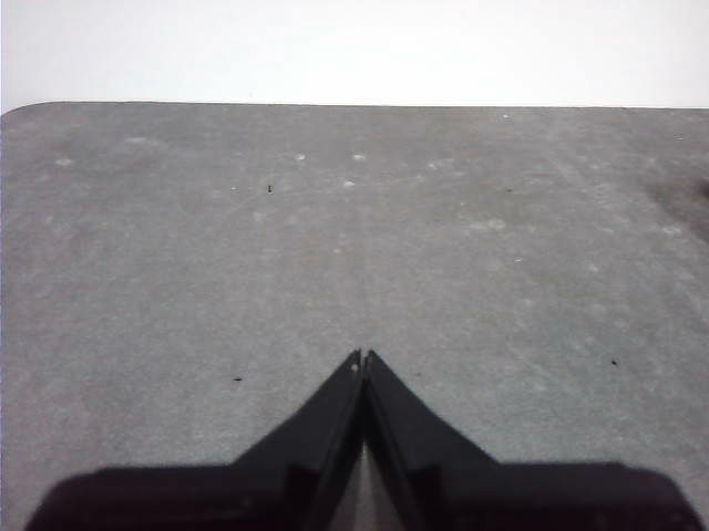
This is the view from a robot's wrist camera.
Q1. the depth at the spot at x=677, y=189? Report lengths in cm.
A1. 51.3 centimetres

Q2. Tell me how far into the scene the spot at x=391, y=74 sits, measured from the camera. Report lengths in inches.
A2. 27.0 inches

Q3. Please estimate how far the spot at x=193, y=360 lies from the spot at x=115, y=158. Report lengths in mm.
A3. 326 millimetres

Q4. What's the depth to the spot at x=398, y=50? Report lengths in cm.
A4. 67.0 centimetres

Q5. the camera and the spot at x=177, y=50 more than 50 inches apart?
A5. no

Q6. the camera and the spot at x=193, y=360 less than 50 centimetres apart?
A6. yes

